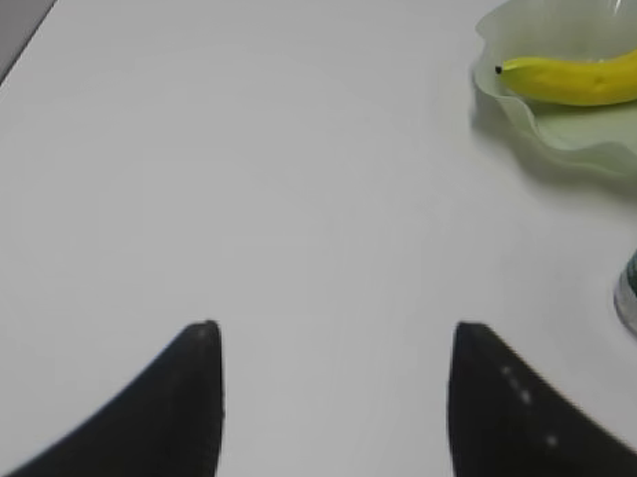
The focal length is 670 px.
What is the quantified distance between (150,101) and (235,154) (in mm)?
93

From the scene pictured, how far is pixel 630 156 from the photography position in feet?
1.458

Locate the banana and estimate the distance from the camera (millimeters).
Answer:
[601,70], 526 millimeters

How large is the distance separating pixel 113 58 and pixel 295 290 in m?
0.282

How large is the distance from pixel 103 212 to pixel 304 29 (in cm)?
26.4

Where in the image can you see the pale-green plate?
(595, 132)

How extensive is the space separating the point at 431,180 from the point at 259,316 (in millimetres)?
167

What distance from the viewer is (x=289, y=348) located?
1.300 feet

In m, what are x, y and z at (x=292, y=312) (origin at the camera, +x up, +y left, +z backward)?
(-0.045, 0.016, -0.411)

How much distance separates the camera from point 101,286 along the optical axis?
0.417m

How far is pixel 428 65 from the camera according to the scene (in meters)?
0.579

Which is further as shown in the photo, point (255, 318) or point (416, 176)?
point (416, 176)

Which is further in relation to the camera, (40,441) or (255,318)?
(255,318)

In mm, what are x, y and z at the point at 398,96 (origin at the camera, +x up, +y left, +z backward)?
(116, -66, -548)

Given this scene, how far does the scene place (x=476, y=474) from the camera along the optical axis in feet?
0.341

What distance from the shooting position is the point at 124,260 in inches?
16.95

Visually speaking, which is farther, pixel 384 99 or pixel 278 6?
pixel 278 6

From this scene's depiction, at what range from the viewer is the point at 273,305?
1.360ft

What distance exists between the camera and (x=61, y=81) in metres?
0.541
